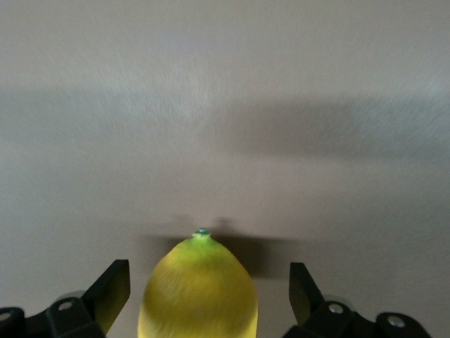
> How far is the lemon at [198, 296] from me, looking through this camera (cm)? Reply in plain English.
From the lens, the lemon at [198, 296] is about 12 centimetres away.
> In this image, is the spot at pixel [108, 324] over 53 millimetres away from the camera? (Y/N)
Y.
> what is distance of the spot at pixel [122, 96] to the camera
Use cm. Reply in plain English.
The distance from the camera to the spot at pixel [122, 96] is 16 centimetres.
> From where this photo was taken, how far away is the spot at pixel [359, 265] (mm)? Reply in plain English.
Measured from the camera, the spot at pixel [359, 265] is 163 millimetres away.
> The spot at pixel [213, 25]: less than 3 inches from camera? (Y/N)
N.
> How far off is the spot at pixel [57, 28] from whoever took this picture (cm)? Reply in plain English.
Relative to the camera, the spot at pixel [57, 28] sits at a depth of 15 centimetres.
